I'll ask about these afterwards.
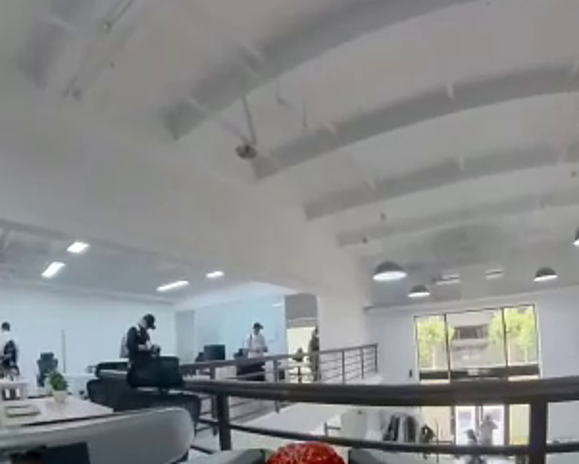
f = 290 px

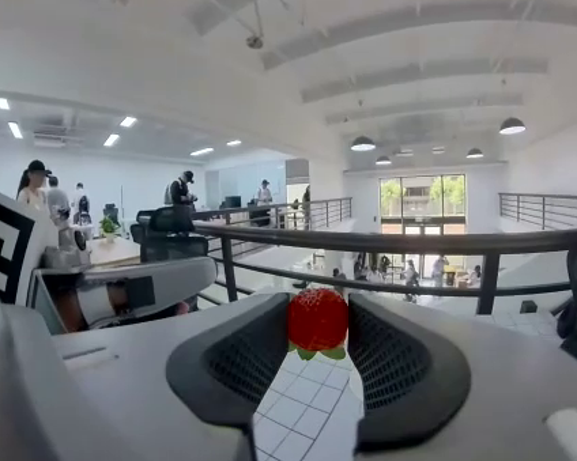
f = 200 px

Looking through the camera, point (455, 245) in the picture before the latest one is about 567 cm away.
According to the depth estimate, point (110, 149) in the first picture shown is 284 cm from the camera.
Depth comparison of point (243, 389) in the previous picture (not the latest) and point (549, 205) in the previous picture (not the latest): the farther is point (549, 205) in the previous picture (not the latest).
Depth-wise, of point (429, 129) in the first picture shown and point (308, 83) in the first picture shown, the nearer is point (308, 83) in the first picture shown.
